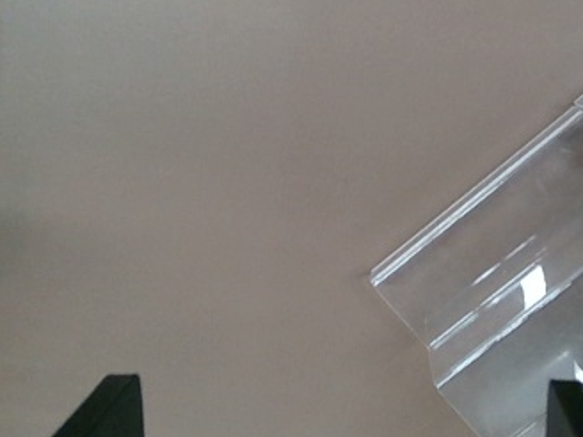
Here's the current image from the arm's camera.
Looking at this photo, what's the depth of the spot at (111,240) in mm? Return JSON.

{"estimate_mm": 653}

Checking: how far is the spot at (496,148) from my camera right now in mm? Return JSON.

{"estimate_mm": 580}

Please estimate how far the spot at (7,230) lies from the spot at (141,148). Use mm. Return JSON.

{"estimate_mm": 139}

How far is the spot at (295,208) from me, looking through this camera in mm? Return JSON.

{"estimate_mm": 619}

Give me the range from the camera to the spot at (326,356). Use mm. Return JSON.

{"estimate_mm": 646}

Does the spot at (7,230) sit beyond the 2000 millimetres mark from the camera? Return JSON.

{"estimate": false}

